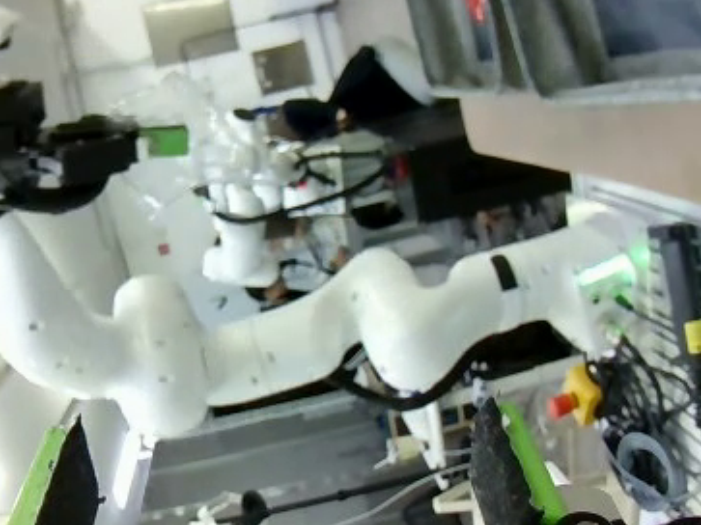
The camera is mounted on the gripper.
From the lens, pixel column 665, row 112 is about 57 centimeters away.
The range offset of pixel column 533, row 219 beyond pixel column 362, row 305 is 207 centimeters.
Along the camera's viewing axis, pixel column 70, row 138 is 50 centimeters out.
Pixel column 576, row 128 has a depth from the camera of 75 centimeters.
